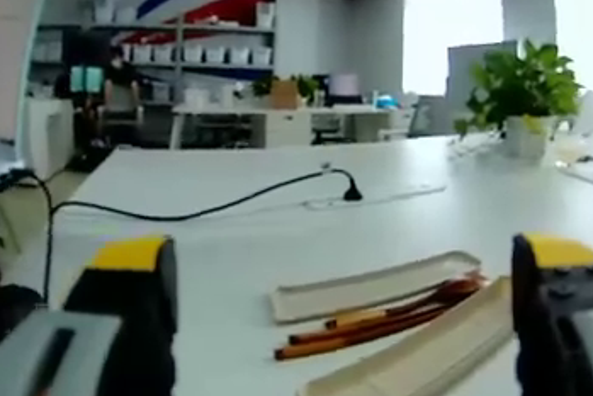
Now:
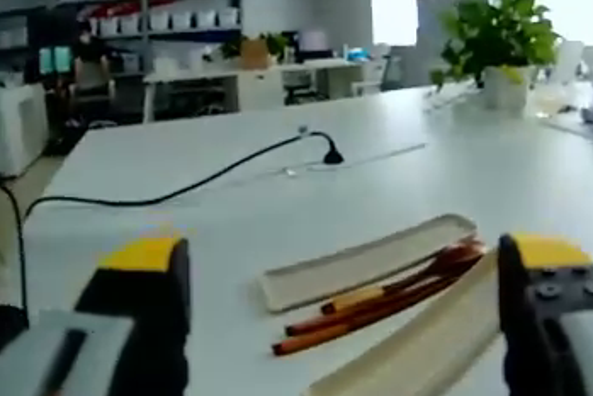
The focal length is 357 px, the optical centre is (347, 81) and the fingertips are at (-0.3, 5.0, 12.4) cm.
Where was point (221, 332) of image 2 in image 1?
[226, 335]
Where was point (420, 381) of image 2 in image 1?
[410, 390]
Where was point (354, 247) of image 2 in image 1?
[364, 273]
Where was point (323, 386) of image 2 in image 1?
[318, 389]
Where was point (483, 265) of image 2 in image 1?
[484, 293]
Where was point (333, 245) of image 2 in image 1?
[345, 270]
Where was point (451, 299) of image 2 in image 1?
[449, 321]
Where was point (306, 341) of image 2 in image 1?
[306, 350]
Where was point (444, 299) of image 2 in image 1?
[442, 321]
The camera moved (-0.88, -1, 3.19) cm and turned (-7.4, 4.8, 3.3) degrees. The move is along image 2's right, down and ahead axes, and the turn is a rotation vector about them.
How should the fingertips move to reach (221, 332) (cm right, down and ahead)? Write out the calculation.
In image 1: (226, 335)
Lens distortion: noticeable, but triangulation still works here
With the camera's turn undone = (226, 335) rotated by (7.4, -4.8, -3.3) degrees = (216, 284)
Disparity in y = 284 - 332 = -48 px
Pixels from centre = 284 - 81 = 203 px
Depth = (focal length · move down - pixels from centre · move ahead) / disparity = (357 · (-1) - 203 · 3.19) / (-48) = (-357 - 647.57) / (-48) = -1004.57 / (-48) = 20.9 cm
Right of the camera ≈ -9.5 cm
Down from the camera ≈ 19.1 cm
From the fingertips = (right, down, depth) - fingertips = (-9.5, 19.1, 20.9) - (-0.3, 5.0, 12.4) = (-9.2, 14.1, 8.5) cm
Between the fingers? no
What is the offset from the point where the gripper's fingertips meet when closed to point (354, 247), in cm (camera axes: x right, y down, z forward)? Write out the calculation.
In image 1: (364, 273)
Lens distortion: too large to triangulate
Depth ≈ 33.9 cm
Right of the camera ≈ 0.7 cm
Down from the camera ≈ 17.0 cm
From the fingertips = (right, down, depth) - fingertips = (0.7, 17.0, 33.9) - (-0.3, 5.0, 12.4) = (1.0, 12.0, 21.5) cm
Between the fingers? no
